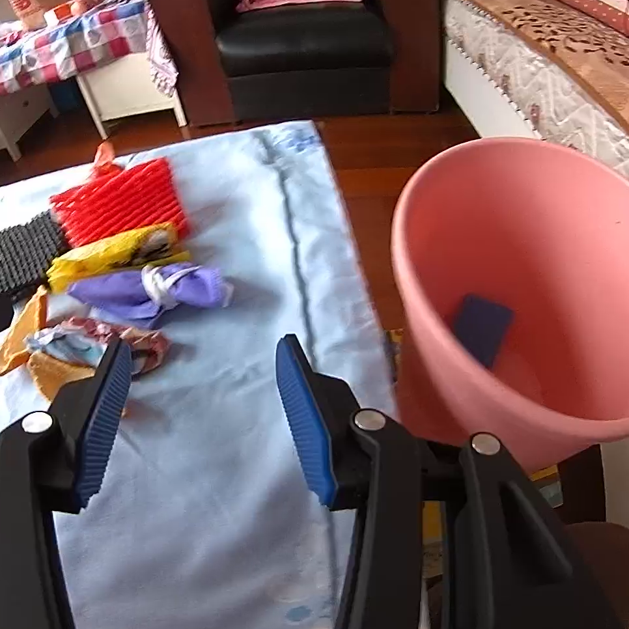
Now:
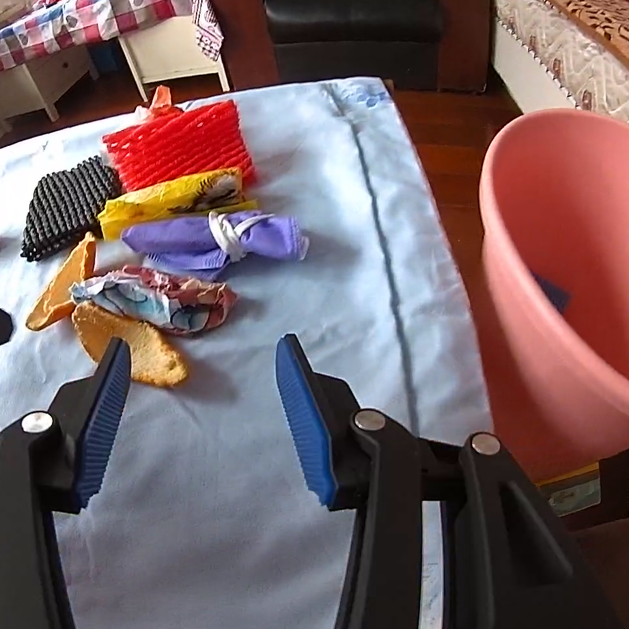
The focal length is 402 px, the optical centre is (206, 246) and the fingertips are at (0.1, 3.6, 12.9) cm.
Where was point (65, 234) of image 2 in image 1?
[21, 287]
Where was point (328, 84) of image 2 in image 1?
[261, 131]
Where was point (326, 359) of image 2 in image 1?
[247, 395]
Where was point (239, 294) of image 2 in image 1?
[171, 340]
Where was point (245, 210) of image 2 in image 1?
[177, 262]
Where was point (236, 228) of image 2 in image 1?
[167, 280]
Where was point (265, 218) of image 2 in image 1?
[192, 270]
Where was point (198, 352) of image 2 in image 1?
[136, 393]
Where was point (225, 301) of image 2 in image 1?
[159, 346]
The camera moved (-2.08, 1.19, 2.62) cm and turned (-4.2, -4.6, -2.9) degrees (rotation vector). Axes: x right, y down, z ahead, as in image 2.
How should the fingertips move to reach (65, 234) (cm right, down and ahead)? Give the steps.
Match in image 1: (21, 287)
Lens distortion: too large to triangulate
Depth by eye ≈ 26.8 cm
Right of the camera ≈ -9.8 cm
Down from the camera ≈ -0.9 cm
Offset = (right, down, depth) - fingertips = (-9.8, -0.9, 26.8) - (0.1, 3.6, 12.9) = (-9.9, -4.5, 13.9) cm
Between the fingers? no
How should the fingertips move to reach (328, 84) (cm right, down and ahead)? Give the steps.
Match in image 1: (261, 131)
Lens distortion: too large to triangulate
Depth by eye ≈ 30.8 cm
Right of the camera ≈ 10.3 cm
Down from the camera ≈ -13.7 cm
Offset = (right, down, depth) - fingertips = (10.3, -13.7, 30.8) - (0.1, 3.6, 12.9) = (10.2, -17.3, 17.9) cm
Between the fingers? no
